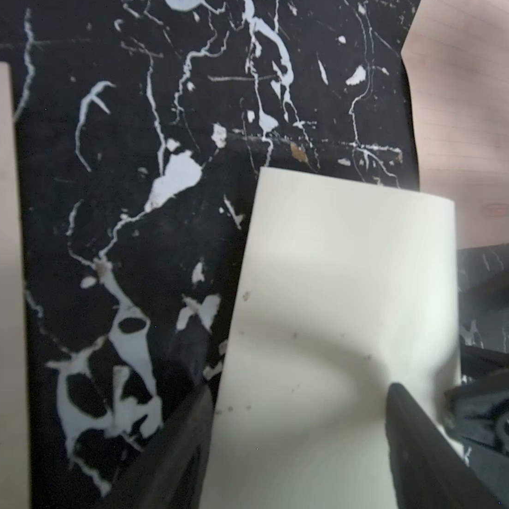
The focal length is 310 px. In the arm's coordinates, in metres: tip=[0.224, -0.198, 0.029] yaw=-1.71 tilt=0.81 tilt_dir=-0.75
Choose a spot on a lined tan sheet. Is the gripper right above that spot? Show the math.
Lined tan sheet: pixel (499, 5)
Spot straight below the gripper: (273, 383)
Offset right in the picture ≈ 0.122 m
Offset up in the picture ≈ 0.178 m
Picture right, in the arm's axes = (cos(yaw), sin(yaw)) = (cos(-1.71), sin(-1.71)) = (-0.139, -0.990)
Picture up, in the arm's axes = (-sin(yaw), cos(yaw)) = (0.990, -0.139)
Move = offset right × picture right + offset up × picture up = 0.122 × (-0.139, -0.990) + 0.178 × (0.990, -0.139) = (0.159, -0.146) m
Goal = tip + move = (0.224, -0.198) + (0.159, -0.146) = (0.383, -0.344) m
Length of the move = √(0.159² + (-0.146)²) = 0.216 m
Lined up (within 0.02 m)? 0.216 ≥ 0.02, so no
